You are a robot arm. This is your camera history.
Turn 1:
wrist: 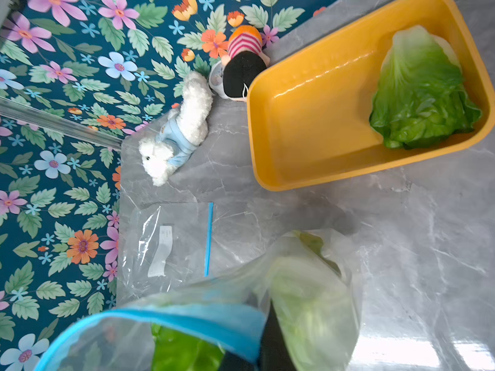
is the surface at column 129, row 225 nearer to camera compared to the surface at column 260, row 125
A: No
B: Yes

A

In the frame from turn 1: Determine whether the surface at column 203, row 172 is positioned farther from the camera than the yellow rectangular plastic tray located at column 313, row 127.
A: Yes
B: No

A

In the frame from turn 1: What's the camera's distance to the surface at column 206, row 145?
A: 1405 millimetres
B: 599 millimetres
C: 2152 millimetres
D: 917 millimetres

B

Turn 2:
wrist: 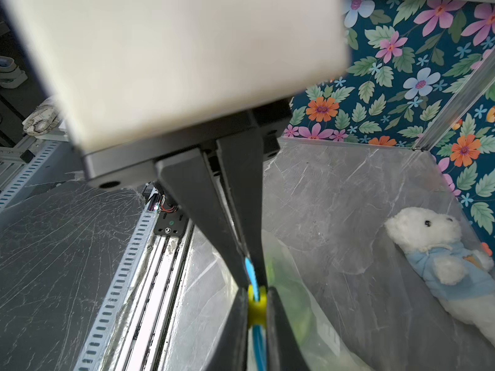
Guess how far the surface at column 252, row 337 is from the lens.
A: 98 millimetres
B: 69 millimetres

B

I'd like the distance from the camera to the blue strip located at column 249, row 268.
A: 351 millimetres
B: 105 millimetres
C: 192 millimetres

B

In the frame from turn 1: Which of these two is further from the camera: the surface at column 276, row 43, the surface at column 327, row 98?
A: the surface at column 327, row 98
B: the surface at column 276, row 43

B

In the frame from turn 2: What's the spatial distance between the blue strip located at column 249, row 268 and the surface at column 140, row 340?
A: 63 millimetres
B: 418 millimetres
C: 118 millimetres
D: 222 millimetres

B

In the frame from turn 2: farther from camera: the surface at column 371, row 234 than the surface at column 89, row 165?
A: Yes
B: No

A

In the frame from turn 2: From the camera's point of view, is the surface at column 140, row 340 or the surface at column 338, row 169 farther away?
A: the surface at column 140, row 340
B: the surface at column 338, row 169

B

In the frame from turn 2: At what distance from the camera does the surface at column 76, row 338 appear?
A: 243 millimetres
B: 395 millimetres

B

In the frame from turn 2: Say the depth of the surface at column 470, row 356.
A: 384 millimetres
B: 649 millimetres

A

